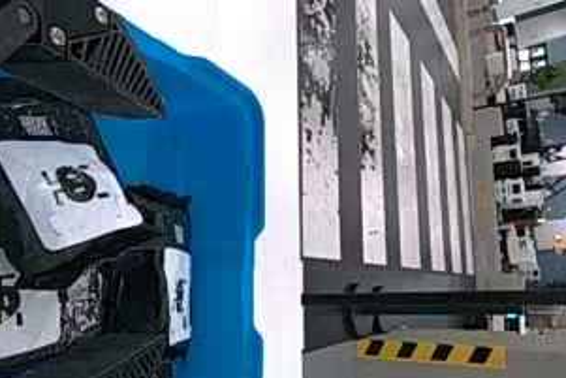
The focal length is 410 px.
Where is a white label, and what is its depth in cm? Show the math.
Pixel: (68, 189)
Opposite edges: (24, 205), (104, 163)
Apparent size = √((104 - 24)² + (205 - 163)²) = 90 px
Actual size ≈ 4.7 cm
Depth = focal length · actual size / apparent size = 410 · 4.7 / 90 = 21.4 cm
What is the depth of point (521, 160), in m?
6.294
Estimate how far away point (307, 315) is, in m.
1.910
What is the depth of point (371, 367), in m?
2.236
